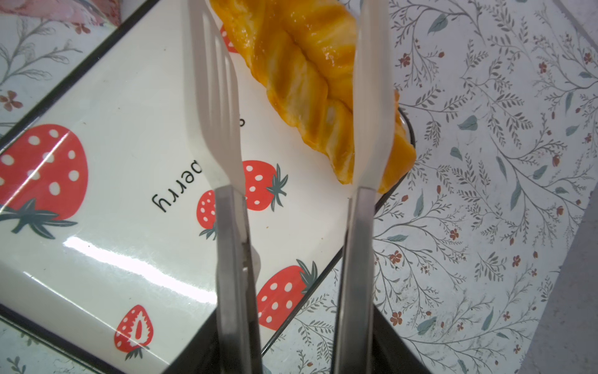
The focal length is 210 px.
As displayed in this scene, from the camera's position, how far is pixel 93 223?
0.177m

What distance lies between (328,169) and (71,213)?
228 millimetres

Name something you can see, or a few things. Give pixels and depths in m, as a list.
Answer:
- twisted loaf (301, 74): 0.173 m
- strawberry tray (122, 136): 0.176 m

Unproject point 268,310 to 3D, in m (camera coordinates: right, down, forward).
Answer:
(-0.030, 0.125, 0.219)

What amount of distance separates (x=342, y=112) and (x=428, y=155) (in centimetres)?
14.4

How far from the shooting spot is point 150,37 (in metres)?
0.173

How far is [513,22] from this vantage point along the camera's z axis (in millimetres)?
270

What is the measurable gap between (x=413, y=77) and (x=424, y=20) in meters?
0.061

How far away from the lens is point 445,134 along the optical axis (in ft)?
0.851

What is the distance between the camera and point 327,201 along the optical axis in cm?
22.6

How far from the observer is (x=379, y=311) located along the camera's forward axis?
83 mm

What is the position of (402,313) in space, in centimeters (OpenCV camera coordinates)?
(13.6, 15.5, 26.8)

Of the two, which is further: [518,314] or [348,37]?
[518,314]

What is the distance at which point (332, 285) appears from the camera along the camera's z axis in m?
0.241

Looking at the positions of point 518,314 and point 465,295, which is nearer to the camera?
point 465,295

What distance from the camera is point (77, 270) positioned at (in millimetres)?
177

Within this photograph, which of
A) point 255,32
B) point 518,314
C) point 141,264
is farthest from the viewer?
point 518,314

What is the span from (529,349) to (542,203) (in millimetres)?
221
